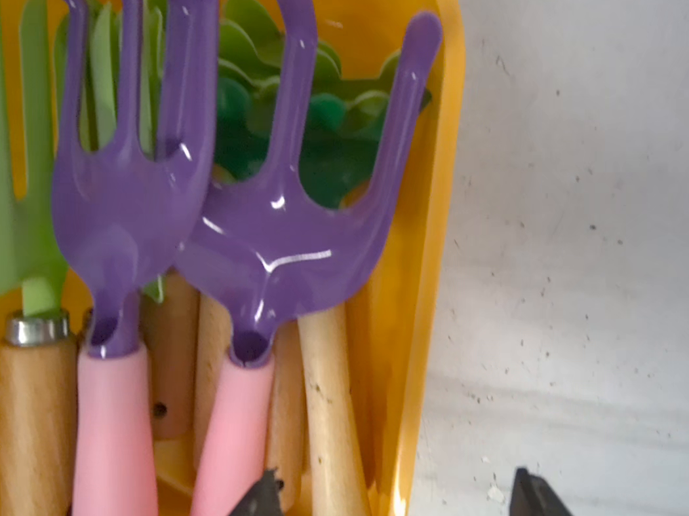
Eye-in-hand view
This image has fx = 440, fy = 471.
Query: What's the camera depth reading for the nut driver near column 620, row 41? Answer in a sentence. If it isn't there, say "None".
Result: None
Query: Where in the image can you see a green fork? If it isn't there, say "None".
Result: column 5, row 164
